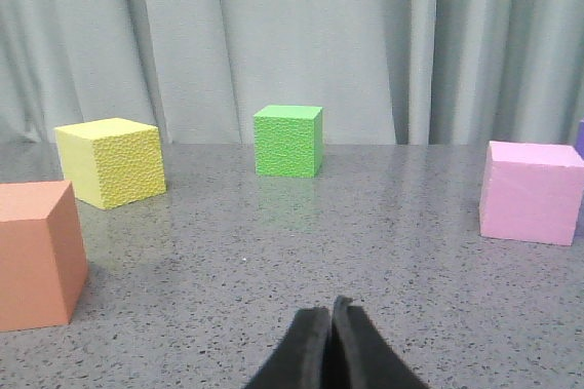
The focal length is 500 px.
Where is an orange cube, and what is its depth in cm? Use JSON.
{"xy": [42, 246], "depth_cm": 24.8}
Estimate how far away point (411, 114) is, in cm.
63.6
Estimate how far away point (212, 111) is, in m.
0.609
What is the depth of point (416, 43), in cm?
60.0
